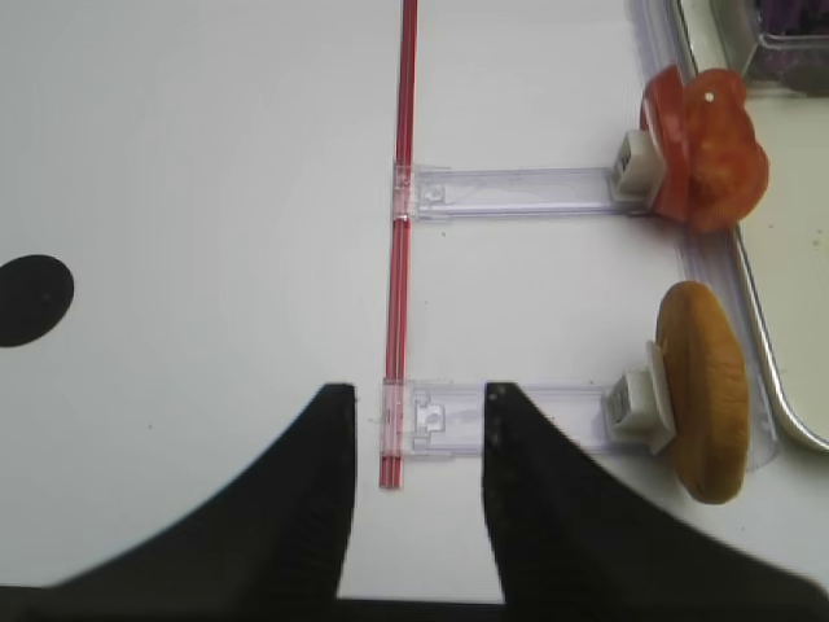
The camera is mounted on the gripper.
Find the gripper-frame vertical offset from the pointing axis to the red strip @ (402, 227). down by 1.6 in
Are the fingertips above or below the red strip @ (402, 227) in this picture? below
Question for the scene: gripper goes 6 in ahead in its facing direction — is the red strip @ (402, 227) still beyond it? yes
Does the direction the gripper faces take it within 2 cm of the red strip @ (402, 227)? no
